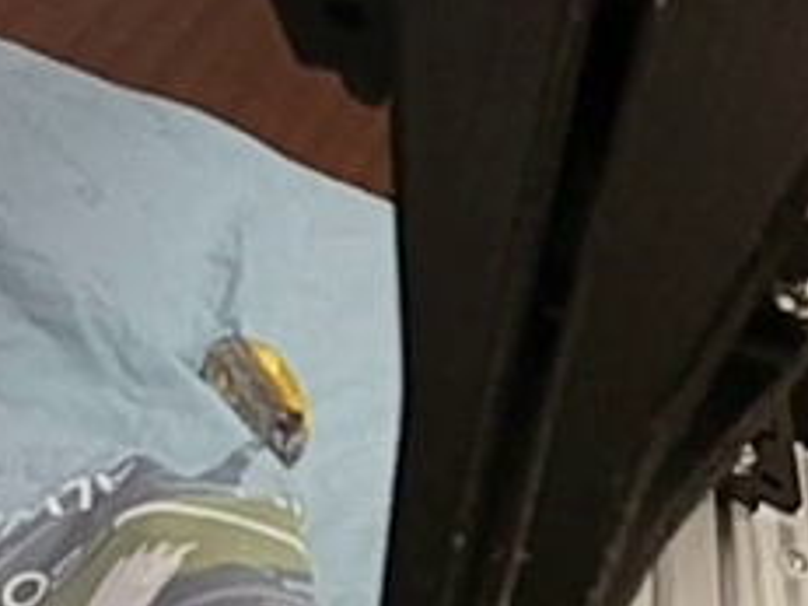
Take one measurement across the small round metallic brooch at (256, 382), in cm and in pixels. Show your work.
Actual size ≈ 4.1 cm
Edges: (220, 341), (305, 438)
Size in the image = √((305 - 220)² + (438 - 341)²) = 129 px
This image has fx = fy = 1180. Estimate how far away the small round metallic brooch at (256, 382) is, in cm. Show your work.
Depth = focal length · actual size / size in the image = 1180 · 4.1 / 129 = 37.5 cm
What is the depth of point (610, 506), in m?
0.094
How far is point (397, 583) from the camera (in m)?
0.098
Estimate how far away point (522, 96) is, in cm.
9.7
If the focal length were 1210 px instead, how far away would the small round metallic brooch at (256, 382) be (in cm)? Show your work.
Depth = focal length · actual size / size in the image = 1210 · 4.1 / 129 = 38.5 cm
